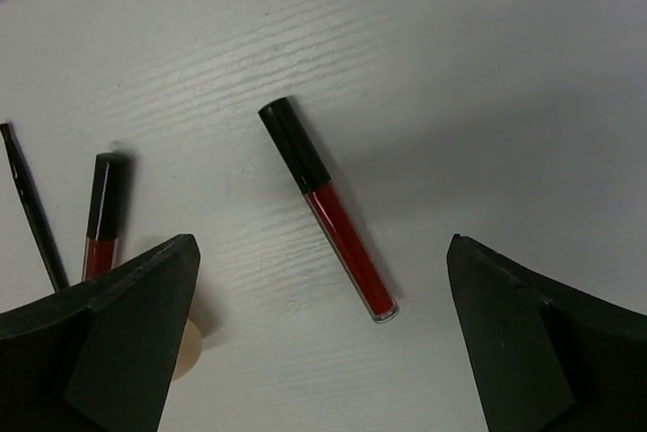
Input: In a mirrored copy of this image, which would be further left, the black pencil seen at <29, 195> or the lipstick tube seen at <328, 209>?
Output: the lipstick tube
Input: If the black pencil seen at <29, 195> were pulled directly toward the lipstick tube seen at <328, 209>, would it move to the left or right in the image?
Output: right
